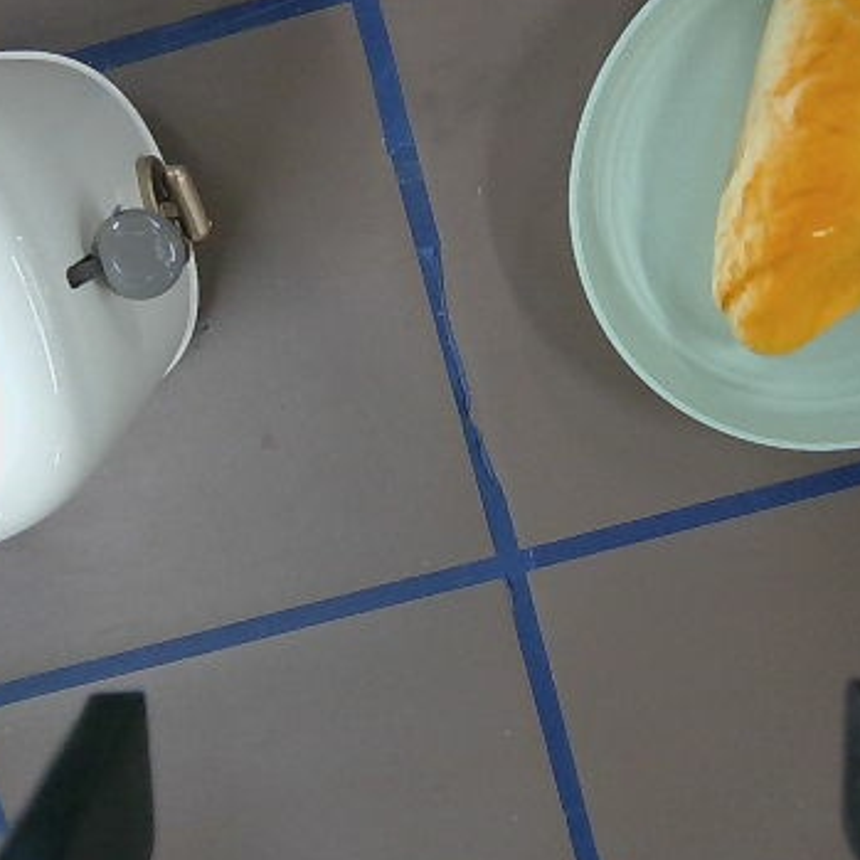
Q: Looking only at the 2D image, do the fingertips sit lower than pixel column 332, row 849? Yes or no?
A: no
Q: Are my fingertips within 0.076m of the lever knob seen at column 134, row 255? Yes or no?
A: no
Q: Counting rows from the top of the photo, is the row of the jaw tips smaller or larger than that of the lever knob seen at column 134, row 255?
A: larger
